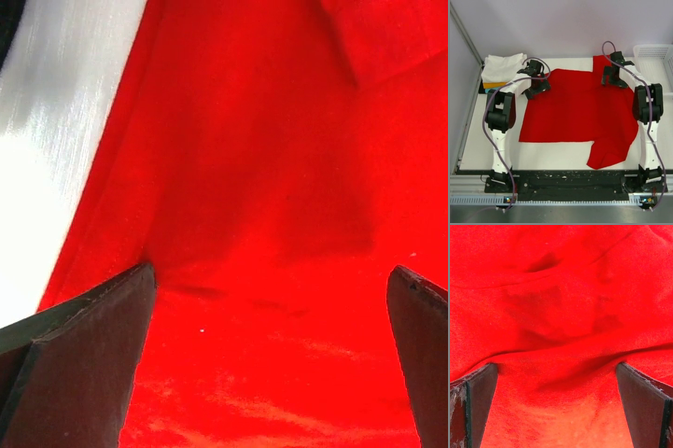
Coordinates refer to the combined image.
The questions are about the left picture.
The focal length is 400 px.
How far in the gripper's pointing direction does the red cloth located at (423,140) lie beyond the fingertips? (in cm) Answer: 3.1
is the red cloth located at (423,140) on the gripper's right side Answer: yes
